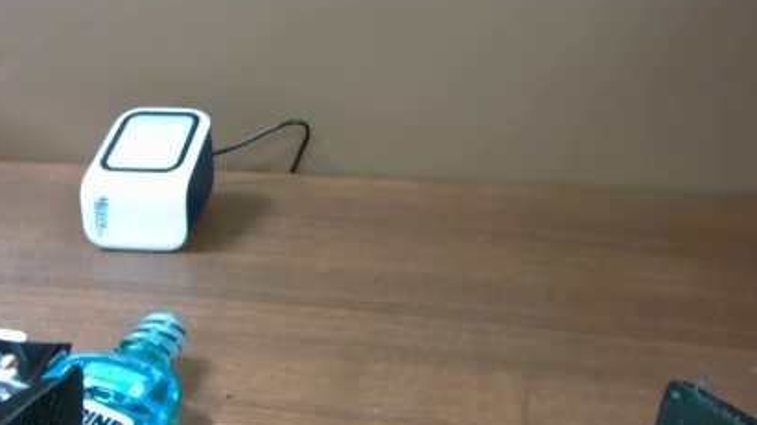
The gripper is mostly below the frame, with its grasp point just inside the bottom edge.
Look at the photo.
the bottle side-to-side offset from the fingertips ... 12.3 cm to the left
the bottle along-axis offset from the jaw tips ... 16.4 cm
